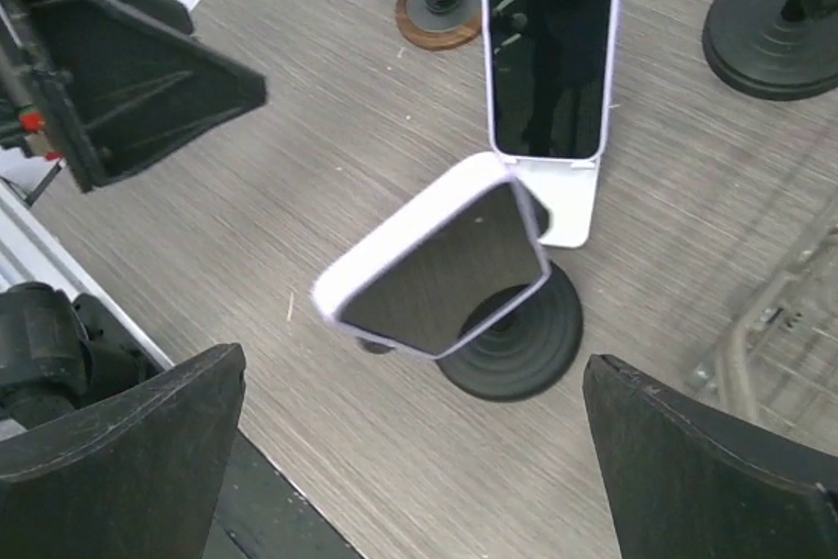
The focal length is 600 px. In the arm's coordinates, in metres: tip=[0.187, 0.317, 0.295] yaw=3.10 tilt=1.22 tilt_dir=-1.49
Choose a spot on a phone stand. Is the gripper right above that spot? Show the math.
Phone stand: at (775, 56)
Where the gripper would land: (537, 451)
Offset right in the picture ≈ 0.182 m
Offset up in the picture ≈ 0.263 m
Picture right, in the arm's axes = (cos(yaw), sin(yaw)) = (cos(3.10), sin(3.10)) = (-0.999, 0.042)
Picture up, in the arm's axes = (-sin(yaw), cos(yaw)) = (-0.042, -0.999)
Move = offset right · picture right + offset up · picture up = 0.182 · (-0.999, 0.042) + 0.263 · (-0.042, -0.999) = (-0.193, -0.255) m
Goal = tip + move = (0.187, 0.317) + (-0.193, -0.255) = (-0.006, 0.062) m
Distance to move = √((-0.193)² + (-0.255)²) = 0.320 m
Lined up (within 0.02 m)? 0.320 ≥ 0.02, so no
